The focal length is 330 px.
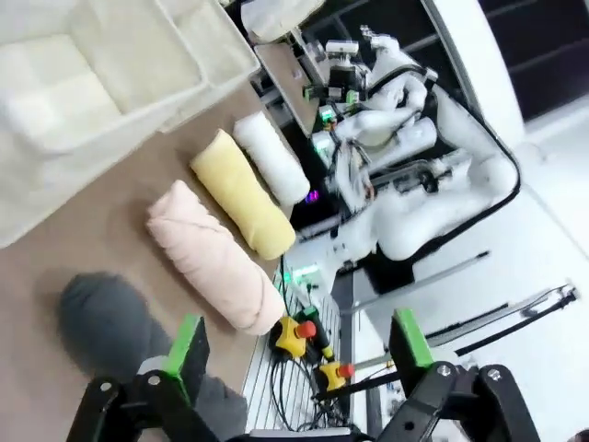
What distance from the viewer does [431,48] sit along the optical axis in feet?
11.440

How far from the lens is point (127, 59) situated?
360 mm

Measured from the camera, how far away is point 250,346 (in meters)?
0.454

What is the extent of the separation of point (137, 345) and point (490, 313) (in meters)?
0.974

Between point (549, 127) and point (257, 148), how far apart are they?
4489 millimetres

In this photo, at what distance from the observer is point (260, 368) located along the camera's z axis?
0.676 metres

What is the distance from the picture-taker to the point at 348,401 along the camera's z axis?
35.35 inches

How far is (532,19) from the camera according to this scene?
9.036 feet

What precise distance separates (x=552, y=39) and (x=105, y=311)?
194.94 inches

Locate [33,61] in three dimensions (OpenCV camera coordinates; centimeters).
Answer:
(-30.8, -19.5, 27.1)

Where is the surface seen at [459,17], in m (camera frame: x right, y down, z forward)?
(1.903, -2.412, 2.979)

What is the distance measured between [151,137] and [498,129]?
4490 millimetres

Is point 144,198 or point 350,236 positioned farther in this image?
point 350,236

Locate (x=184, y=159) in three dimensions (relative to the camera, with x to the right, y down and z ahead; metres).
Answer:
(-0.172, -0.104, 0.497)

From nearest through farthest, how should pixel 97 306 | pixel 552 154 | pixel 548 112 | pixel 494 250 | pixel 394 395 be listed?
pixel 97 306 → pixel 394 395 → pixel 494 250 → pixel 552 154 → pixel 548 112

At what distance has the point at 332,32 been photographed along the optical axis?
3.566 meters

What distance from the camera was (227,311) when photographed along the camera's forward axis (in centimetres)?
39.5

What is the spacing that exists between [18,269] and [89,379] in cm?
11.2

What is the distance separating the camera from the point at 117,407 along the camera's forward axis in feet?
0.263

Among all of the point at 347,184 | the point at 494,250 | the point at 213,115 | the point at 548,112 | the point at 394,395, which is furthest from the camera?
the point at 548,112

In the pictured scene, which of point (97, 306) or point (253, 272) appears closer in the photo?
point (97, 306)

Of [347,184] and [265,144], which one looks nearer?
[265,144]

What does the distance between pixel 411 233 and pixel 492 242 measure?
2528 millimetres
